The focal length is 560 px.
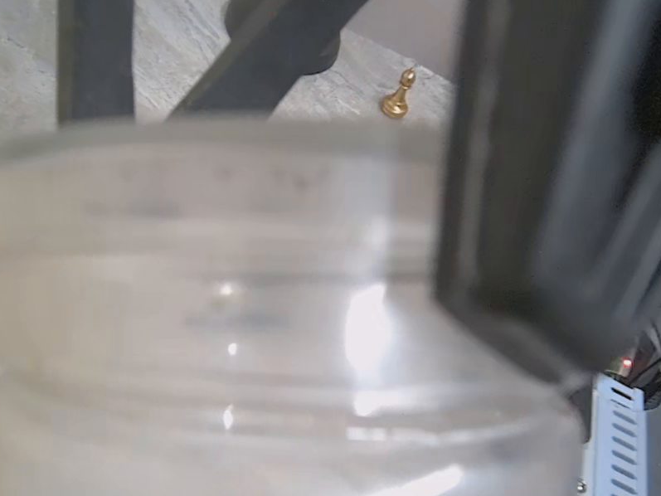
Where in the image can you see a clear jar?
(273, 429)

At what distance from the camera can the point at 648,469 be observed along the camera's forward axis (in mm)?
400

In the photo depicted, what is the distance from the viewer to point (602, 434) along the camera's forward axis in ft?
1.331

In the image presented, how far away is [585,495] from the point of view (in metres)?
0.369

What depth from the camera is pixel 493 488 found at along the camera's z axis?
0.052 m

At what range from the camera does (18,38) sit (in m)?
0.452
